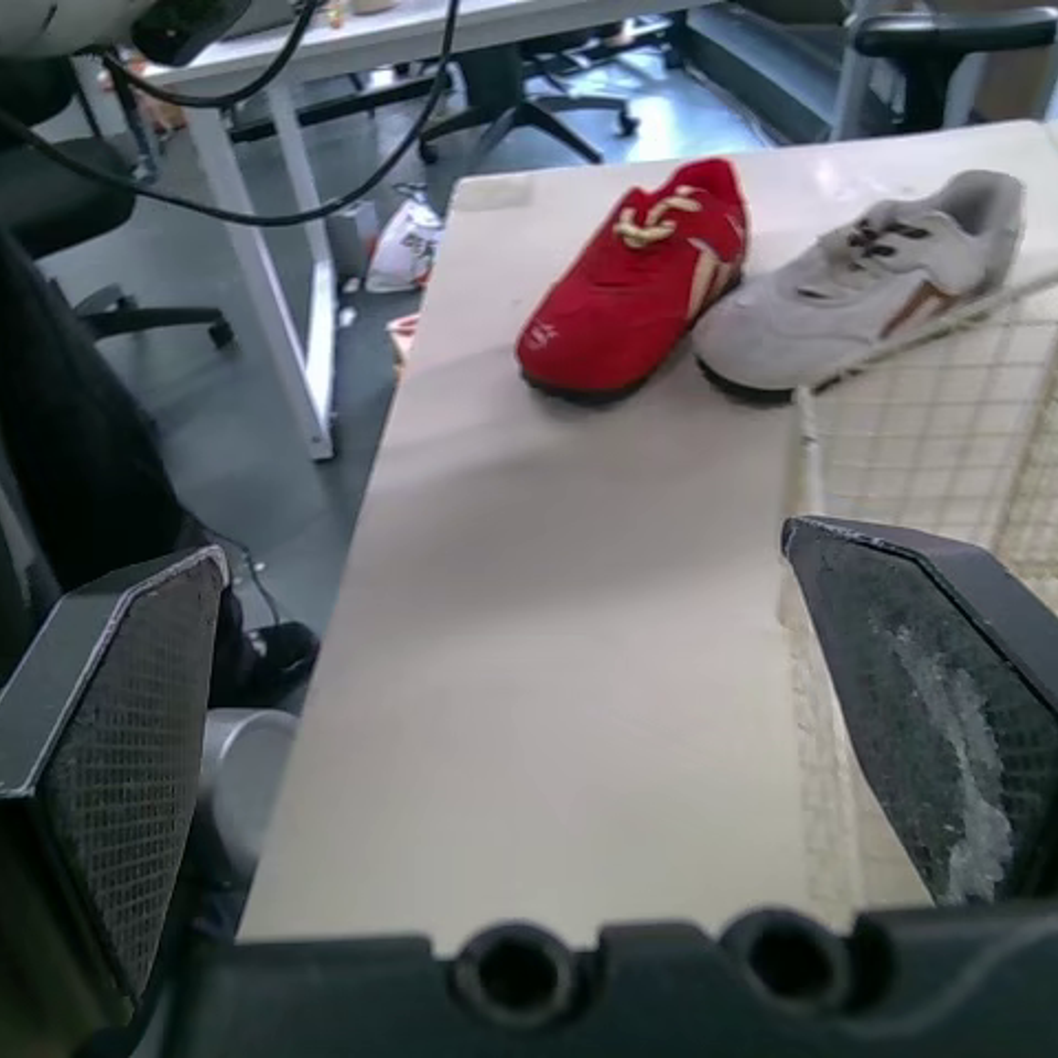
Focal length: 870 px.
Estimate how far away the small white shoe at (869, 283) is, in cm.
38.6
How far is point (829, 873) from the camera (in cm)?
25.7
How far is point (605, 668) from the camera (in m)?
0.320
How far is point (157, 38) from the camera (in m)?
0.335
